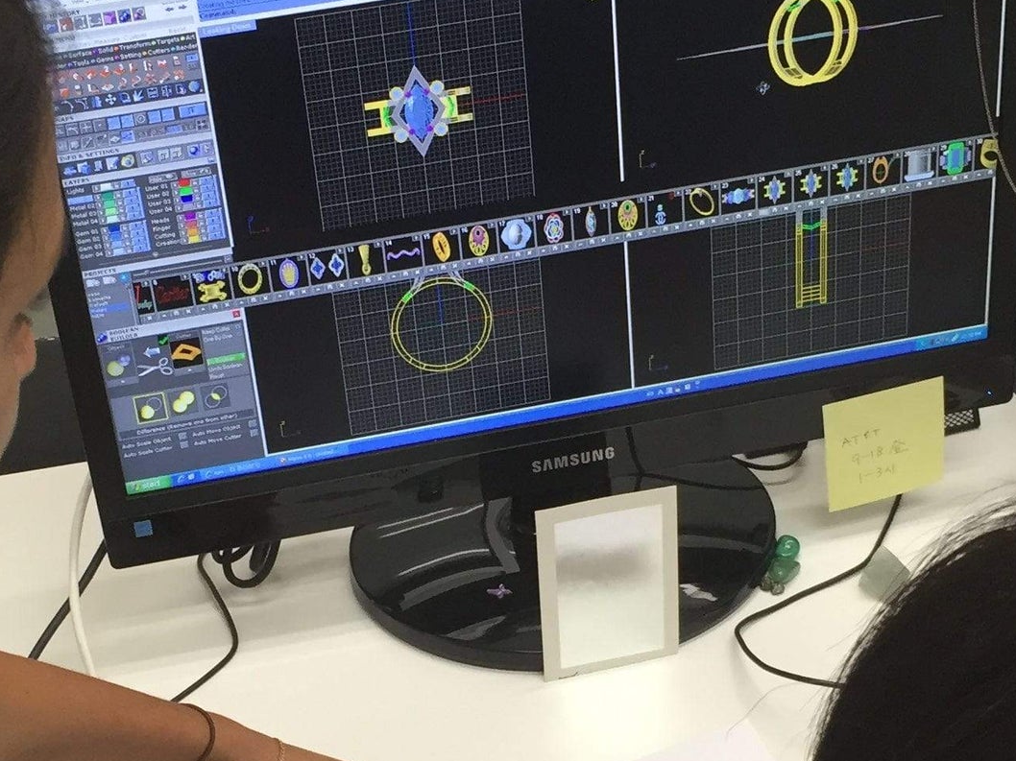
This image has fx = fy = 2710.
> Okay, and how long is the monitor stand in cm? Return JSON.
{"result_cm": 22}
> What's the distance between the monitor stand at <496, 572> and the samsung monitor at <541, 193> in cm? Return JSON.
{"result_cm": 23}
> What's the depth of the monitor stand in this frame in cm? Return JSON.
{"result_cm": 143}
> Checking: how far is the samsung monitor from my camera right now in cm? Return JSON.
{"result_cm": 129}
